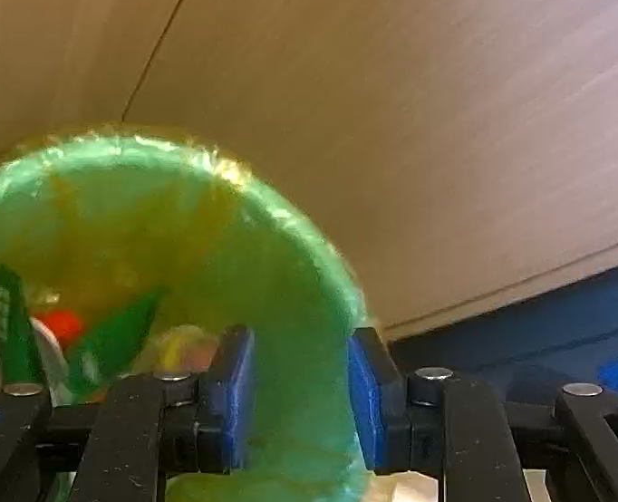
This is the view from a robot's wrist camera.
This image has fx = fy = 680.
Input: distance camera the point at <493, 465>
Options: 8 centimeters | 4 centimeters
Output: 8 centimeters
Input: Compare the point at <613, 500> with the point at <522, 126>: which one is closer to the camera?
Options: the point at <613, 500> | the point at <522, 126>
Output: the point at <613, 500>
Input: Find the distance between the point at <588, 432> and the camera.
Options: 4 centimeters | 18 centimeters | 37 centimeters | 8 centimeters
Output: 8 centimeters
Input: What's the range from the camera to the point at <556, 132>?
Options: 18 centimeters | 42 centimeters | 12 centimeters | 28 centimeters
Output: 42 centimeters
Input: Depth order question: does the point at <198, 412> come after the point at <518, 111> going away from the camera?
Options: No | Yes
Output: No
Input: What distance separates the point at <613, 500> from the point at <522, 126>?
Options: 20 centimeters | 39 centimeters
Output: 39 centimeters
